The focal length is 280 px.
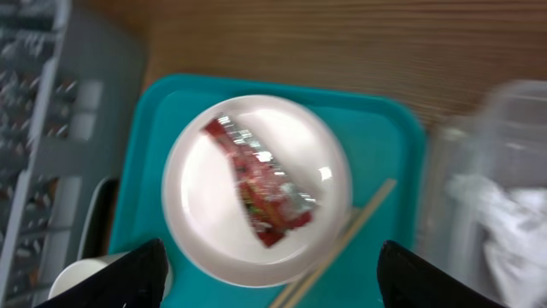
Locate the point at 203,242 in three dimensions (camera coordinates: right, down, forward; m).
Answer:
(-0.070, 0.094, 0.290)

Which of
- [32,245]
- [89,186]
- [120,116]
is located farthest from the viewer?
[120,116]

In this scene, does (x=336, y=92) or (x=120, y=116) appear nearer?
(x=336, y=92)

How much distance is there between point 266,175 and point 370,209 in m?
0.107

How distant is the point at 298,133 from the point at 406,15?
163 millimetres

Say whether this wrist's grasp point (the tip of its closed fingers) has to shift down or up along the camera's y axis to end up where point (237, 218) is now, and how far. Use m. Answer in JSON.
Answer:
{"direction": "down", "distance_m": 0.034}

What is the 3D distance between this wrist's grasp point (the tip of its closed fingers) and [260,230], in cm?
18.1

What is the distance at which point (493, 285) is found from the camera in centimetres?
23.4

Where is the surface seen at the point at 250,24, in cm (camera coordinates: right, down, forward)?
(-2.3, -14.4, 31.1)

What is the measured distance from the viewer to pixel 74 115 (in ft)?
0.834

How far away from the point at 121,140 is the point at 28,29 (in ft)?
0.465

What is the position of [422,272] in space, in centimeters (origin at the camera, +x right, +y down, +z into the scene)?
(3.8, 3.0, 6.9)

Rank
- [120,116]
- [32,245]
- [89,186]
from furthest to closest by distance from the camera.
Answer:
[120,116] → [89,186] → [32,245]

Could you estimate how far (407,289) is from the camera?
2.97 inches

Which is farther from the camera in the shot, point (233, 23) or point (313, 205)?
point (233, 23)

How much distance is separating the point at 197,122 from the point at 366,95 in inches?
6.86

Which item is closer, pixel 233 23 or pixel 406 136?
pixel 406 136

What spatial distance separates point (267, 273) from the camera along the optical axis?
27.1cm

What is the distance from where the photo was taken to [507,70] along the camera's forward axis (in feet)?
0.860

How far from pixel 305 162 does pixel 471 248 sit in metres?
0.165

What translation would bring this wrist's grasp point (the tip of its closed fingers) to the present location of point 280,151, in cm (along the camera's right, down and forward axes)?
(1.0, -3.6, 19.4)

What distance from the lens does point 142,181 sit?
1.032ft

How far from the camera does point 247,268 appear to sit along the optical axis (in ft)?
0.911

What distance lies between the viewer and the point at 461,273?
0.789ft

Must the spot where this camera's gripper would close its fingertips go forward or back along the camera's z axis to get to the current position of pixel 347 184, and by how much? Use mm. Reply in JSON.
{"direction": "forward", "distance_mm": 169}

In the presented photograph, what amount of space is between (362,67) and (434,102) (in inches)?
3.06

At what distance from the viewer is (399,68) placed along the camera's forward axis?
279mm
